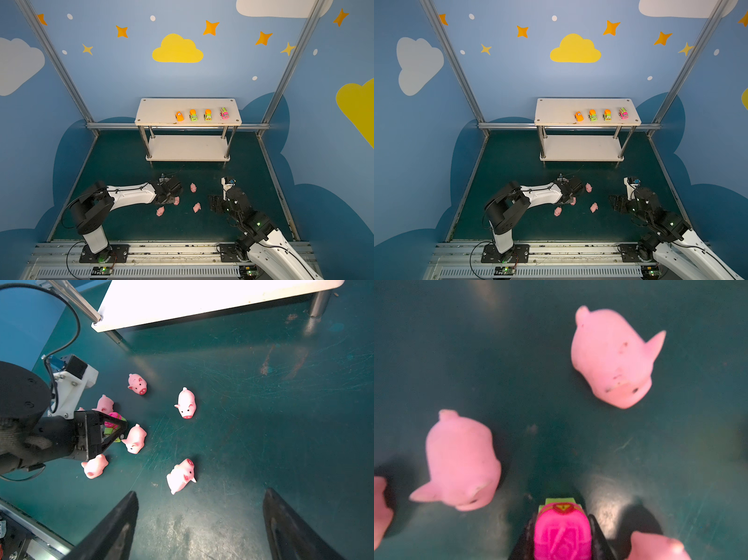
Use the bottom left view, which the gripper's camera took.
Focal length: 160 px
> The dark green worktop located at x=286, y=401 and pixel x=43, y=316: which one is nearer to the camera?
[A] the dark green worktop located at x=286, y=401
[B] pixel x=43, y=316
[A] the dark green worktop located at x=286, y=401
> Say how far pixel x=343, y=370 is from the dark green worktop located at x=286, y=401.
[A] 18.4 cm
[B] 8.4 cm
[C] 40.2 cm
[B] 8.4 cm
> What distance separates pixel x=339, y=308 from the camera?
[A] 22.5 cm
[B] 10.8 cm
[C] 5.1 cm
[D] 2.5 cm
[A] 22.5 cm
> Is distance camera to pixel x=105, y=544 smaller than 4 cm?
[A] Yes
[B] No
[B] No
> If I drew a straight line from pixel x=163, y=466 to pixel x=163, y=479, how long would it be?
[A] 3.3 cm
[B] 2.0 cm
[B] 2.0 cm
> Give the depth of pixel x=163, y=479 relative to the camera.
[A] 57.2 cm
[B] 253.0 cm
[C] 120.3 cm
[D] 27.2 cm
[D] 27.2 cm
